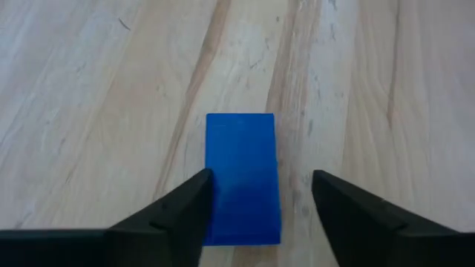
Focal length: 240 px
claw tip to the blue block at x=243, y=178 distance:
11 millimetres
